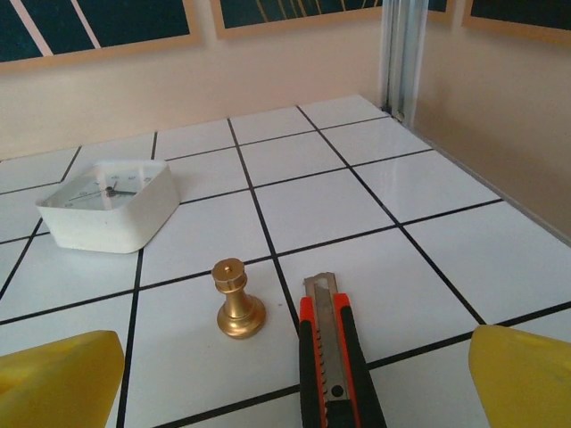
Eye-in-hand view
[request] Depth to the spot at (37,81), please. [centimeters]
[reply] 41.8cm
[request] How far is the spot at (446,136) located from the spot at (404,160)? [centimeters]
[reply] 11.9cm
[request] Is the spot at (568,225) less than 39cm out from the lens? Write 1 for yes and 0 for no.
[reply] 1
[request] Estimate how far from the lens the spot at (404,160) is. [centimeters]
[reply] 35.9cm
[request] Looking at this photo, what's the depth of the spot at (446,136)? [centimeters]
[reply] 43.7cm
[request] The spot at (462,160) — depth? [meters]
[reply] 0.413m
